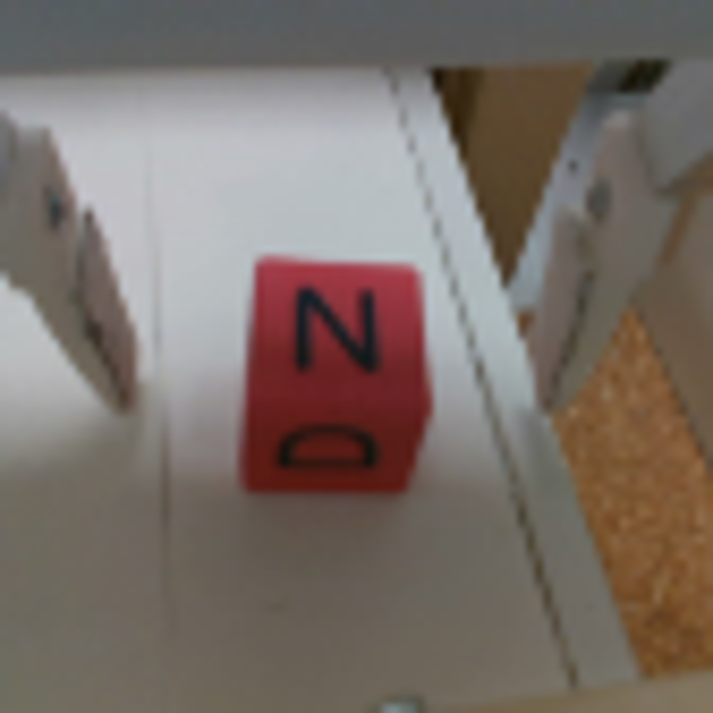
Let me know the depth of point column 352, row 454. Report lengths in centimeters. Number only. 17.6
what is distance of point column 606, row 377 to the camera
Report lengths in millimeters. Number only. 367
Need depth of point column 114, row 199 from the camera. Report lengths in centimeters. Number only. 23.2
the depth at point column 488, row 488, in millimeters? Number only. 192
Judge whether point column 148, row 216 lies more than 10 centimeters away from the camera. Yes
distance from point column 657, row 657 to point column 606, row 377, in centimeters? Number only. 11.3
